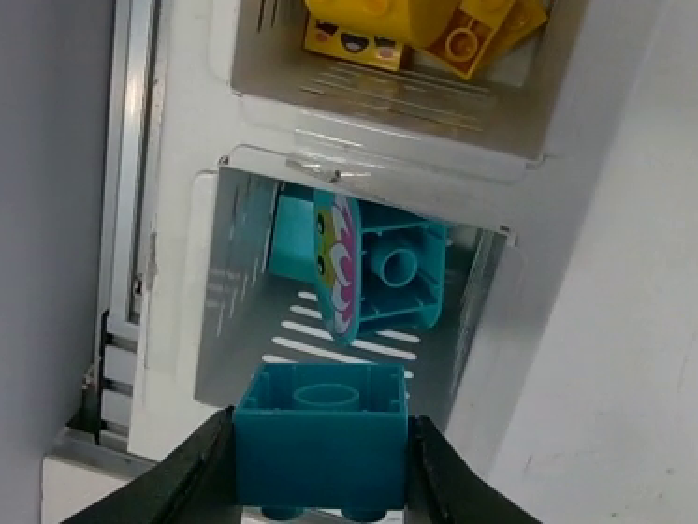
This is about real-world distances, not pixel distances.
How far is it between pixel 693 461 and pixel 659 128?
164 millimetres

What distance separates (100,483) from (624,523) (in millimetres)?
285

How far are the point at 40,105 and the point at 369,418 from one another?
0.243m

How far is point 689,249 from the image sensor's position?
0.306 metres

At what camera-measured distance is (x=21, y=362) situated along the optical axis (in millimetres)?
350

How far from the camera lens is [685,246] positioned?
30.5cm

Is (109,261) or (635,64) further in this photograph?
(109,261)

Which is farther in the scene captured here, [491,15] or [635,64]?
[491,15]

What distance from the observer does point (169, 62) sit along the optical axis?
17.9 centimetres

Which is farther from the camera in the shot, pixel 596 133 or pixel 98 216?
pixel 98 216

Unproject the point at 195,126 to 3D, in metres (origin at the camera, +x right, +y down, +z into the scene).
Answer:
(-0.038, -0.033, 0.184)

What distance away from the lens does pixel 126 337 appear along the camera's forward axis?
396 mm

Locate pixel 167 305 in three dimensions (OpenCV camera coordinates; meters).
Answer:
(-0.051, 0.013, 0.206)

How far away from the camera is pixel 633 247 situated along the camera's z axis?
309mm

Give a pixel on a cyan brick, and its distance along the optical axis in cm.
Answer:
(320, 427), 12.7 cm

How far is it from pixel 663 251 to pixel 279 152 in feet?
0.644

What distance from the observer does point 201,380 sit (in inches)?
8.53

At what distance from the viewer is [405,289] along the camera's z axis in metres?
0.240
